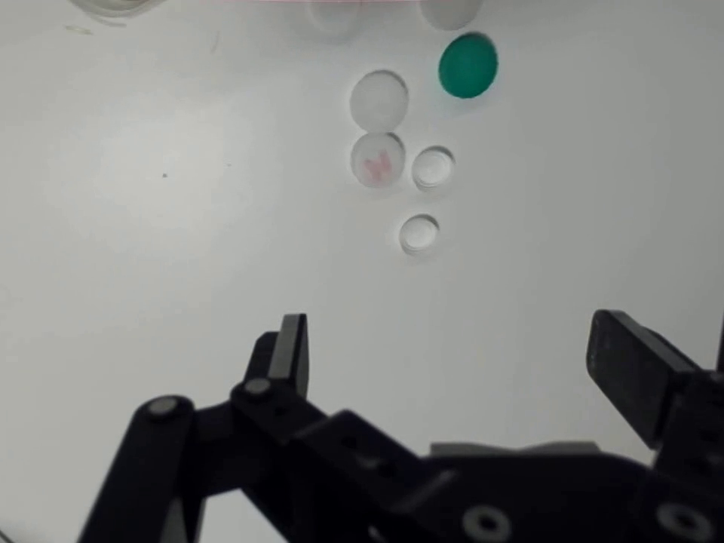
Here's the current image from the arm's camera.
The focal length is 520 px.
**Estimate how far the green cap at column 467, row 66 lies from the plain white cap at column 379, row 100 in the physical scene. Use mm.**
about 64 millimeters

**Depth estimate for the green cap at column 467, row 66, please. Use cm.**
about 35.5 centimeters

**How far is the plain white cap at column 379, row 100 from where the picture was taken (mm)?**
about 361 millimeters

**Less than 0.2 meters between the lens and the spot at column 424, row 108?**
no

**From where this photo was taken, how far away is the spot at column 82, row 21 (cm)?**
about 30.5 centimeters

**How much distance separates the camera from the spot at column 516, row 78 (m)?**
about 0.372 meters

